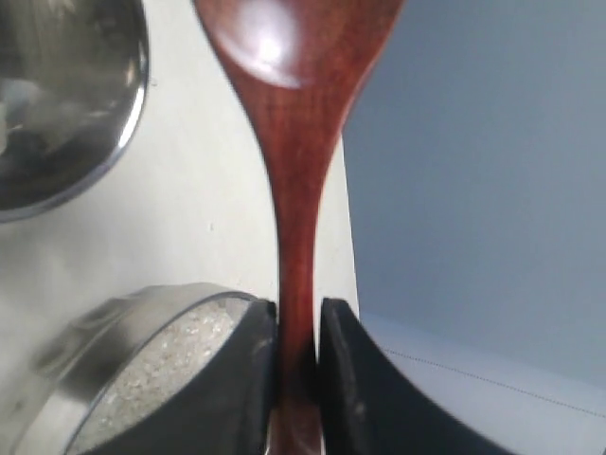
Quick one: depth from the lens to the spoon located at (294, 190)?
9.3 cm
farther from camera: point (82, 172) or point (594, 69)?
Point (594, 69)
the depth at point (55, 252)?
18.3 cm
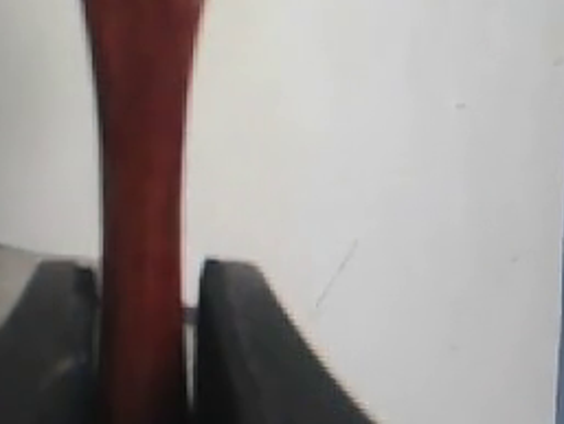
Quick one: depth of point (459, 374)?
41.4 cm
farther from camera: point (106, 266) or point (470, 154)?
Point (470, 154)
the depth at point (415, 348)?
38.0 cm
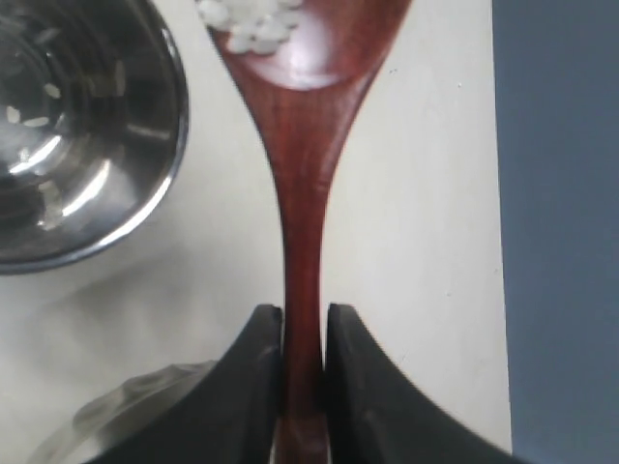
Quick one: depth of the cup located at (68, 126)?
15.2 cm
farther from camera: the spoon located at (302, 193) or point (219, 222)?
Point (219, 222)
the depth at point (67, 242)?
10.5 cm
